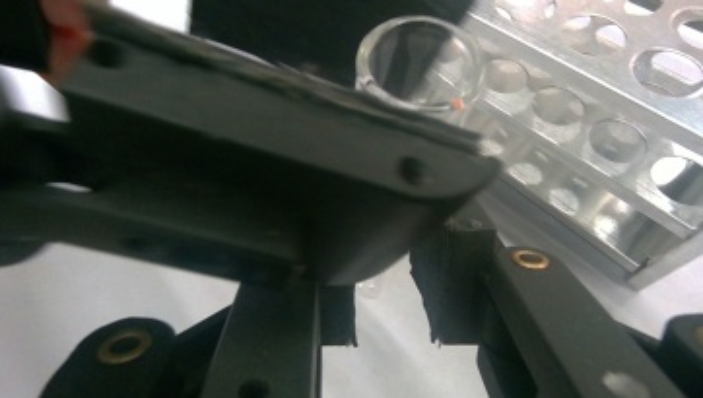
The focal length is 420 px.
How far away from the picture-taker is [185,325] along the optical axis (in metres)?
0.160

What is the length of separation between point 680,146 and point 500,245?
80 millimetres

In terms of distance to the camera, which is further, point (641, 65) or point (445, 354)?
point (445, 354)

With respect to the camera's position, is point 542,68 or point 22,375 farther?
point 22,375

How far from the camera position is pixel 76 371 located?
53 mm

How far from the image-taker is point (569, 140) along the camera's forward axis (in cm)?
14.5

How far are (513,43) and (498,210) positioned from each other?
0.242ft

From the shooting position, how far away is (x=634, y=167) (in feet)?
0.445

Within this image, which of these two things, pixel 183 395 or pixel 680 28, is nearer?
pixel 183 395

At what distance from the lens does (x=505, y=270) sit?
71mm

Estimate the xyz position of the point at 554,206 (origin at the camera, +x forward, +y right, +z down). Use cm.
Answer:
(16.5, 8.0, 0.3)

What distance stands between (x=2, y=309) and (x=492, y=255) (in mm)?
190

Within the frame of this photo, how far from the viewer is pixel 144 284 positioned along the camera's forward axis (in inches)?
6.68

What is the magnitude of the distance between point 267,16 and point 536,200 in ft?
0.466

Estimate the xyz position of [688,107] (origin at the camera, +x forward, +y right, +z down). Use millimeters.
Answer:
(110, 89, -24)

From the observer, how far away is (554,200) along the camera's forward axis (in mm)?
165

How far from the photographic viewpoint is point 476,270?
0.259 feet
